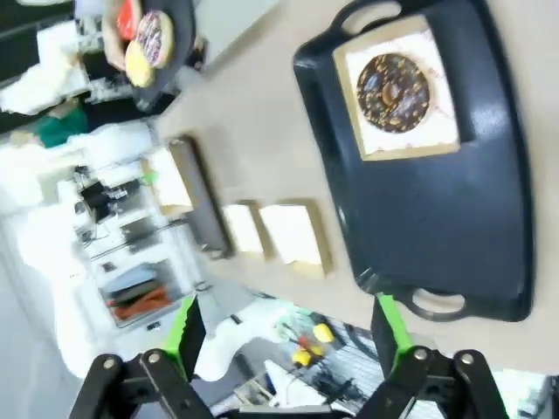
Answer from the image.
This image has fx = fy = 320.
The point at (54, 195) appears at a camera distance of 322.8 centimeters.
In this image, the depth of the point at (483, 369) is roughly 7.8 centimeters.
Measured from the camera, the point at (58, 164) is 325.4 centimeters away.
